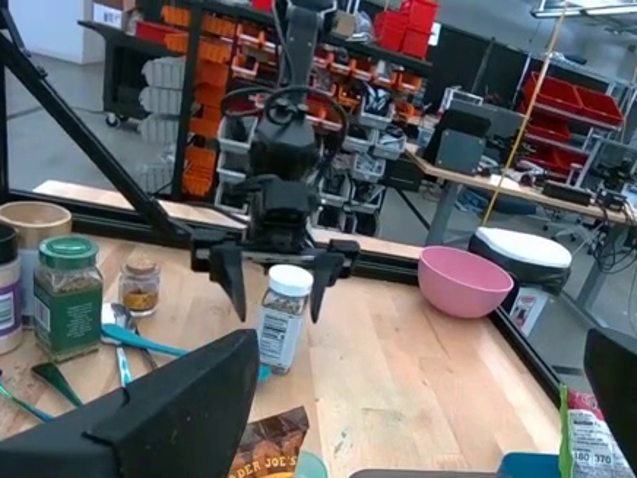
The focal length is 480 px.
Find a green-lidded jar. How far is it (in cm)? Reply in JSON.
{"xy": [69, 278], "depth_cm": 40.1}
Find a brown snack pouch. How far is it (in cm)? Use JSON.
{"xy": [260, 477], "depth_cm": 26.9}
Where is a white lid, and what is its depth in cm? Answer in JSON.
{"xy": [533, 249], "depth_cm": 209.7}
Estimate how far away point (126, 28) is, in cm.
354.8
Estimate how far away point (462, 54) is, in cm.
490.1
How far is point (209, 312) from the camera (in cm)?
57.1
